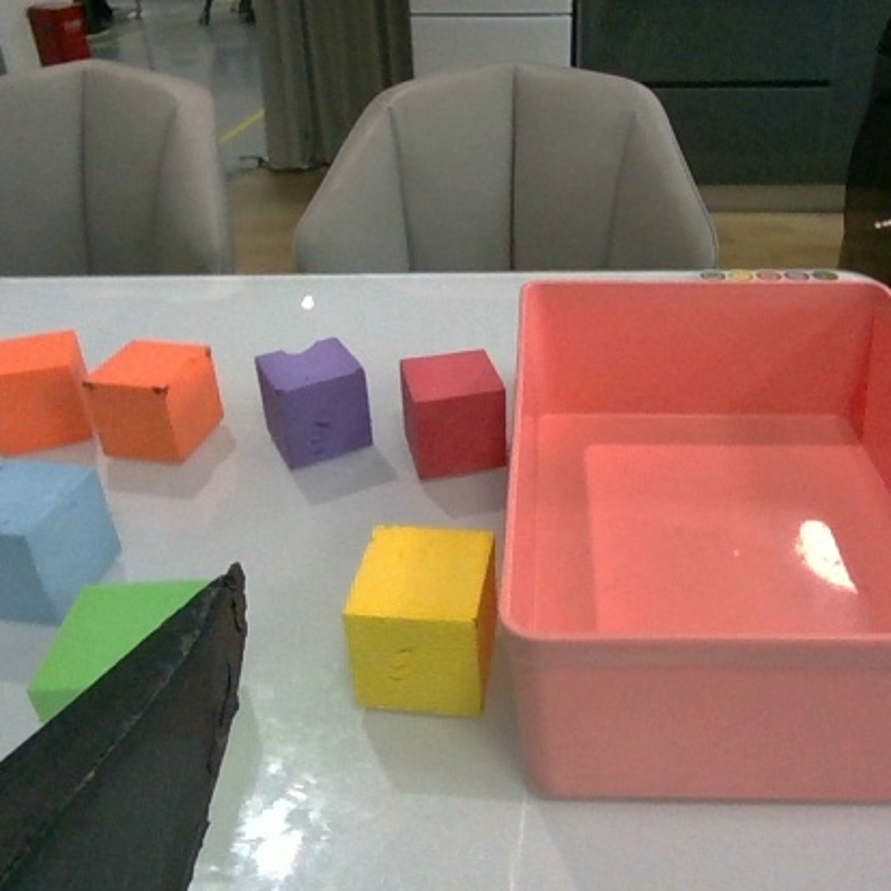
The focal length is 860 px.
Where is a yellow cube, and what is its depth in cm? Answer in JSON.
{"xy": [420, 603], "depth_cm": 37.8}
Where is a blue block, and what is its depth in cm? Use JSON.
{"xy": [29, 534], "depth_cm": 42.4}
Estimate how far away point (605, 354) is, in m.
0.612
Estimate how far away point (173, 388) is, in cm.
56.5
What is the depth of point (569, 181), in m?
1.051
